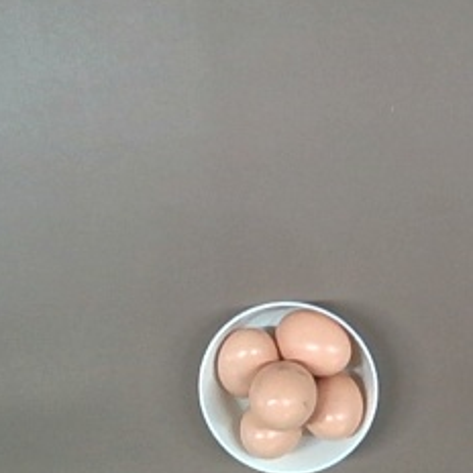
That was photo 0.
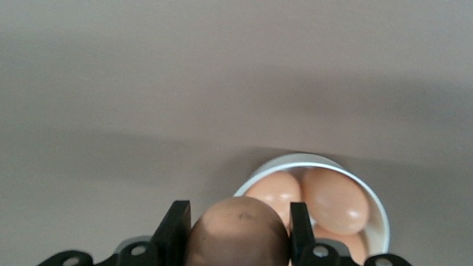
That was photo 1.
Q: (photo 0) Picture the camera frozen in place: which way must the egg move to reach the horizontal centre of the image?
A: left
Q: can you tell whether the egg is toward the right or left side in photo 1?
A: right
